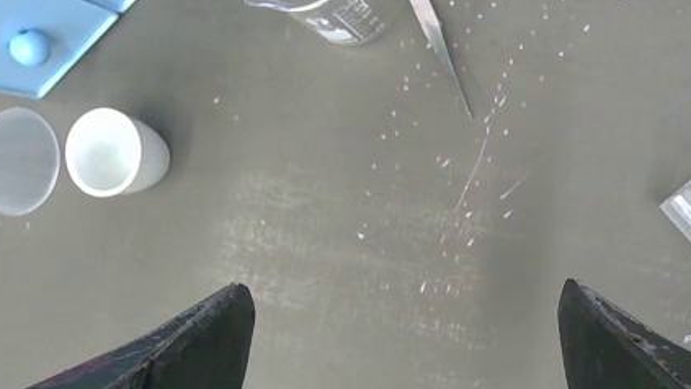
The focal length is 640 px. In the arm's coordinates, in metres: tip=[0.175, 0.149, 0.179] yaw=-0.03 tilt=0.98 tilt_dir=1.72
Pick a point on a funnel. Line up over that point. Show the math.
Funnel: pixel (5, 157)
Going straight down, the gripper lands at: (497, 280)
Offset right in the image ≈ -0.296 m
Offset up in the image ≈ 0.070 m
Image right, in the arm's axes = (cos(yaw), sin(yaw)) = (cos(-0.03), sin(-0.03)) = (1.000, -0.030)
Image up, in the arm's axes = (-sin(yaw), cos(yaw)) = (0.030, 1.000)
Move = offset right × image right + offset up × image up = -0.296 × (1.000, -0.030) + 0.070 × (0.030, 1.000) = (-0.294, 0.079) m
Goal = tip + move = (0.175, 0.149) + (-0.294, 0.079) = (-0.119, 0.228) m
Length of the move = √((-0.294)² + 0.079²) = 0.304 m
Lined up before the move (within 0.02 m)? 0.304 ≥ 0.02, so no
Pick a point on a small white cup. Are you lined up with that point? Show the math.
Small white cup: pixel (118, 156)
Going straight down, the gripper lands at: (497, 280)
Offset right in the image ≈ -0.189 m
Offset up in the image ≈ 0.061 m
Image right, in the arm's axes = (cos(yaw), sin(yaw)) = (cos(-0.03), sin(-0.03)) = (1.000, -0.030)
Image up, in the arm's axes = (-sin(yaw), cos(yaw)) = (0.030, 1.000)
Move = offset right × image right + offset up × image up = -0.189 × (1.000, -0.030) + 0.061 × (0.030, 1.000) = (-0.187, 0.067) m
Goal = tip + move = (0.175, 0.149) + (-0.187, 0.067) = (-0.012, 0.216) m
Length of the move = √((-0.187)² + 0.067²) = 0.199 m
Lined up (within 0.02 m)? 0.199 ≥ 0.02, so no
